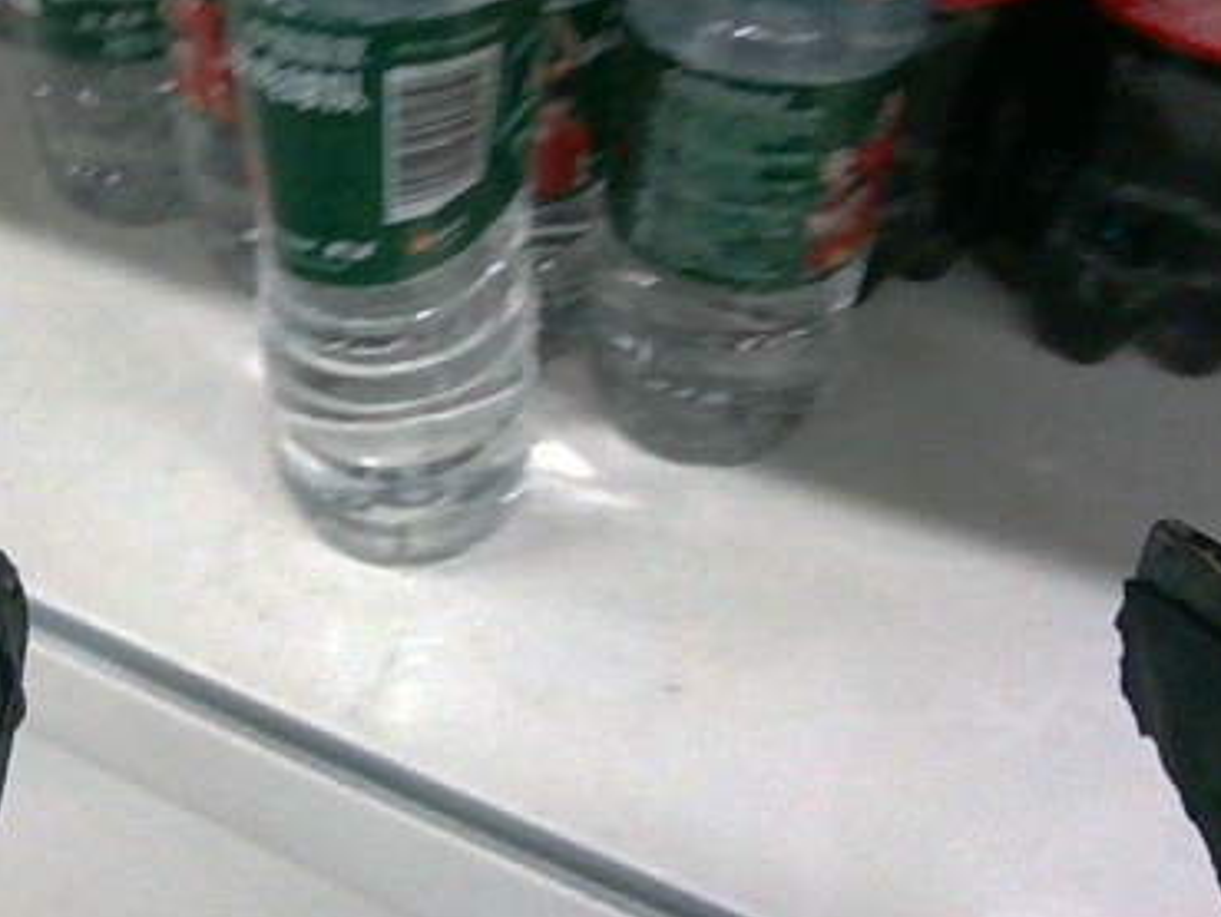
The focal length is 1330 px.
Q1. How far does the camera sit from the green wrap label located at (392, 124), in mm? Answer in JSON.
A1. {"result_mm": 226}

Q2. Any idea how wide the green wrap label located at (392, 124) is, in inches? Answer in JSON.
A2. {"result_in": 2}

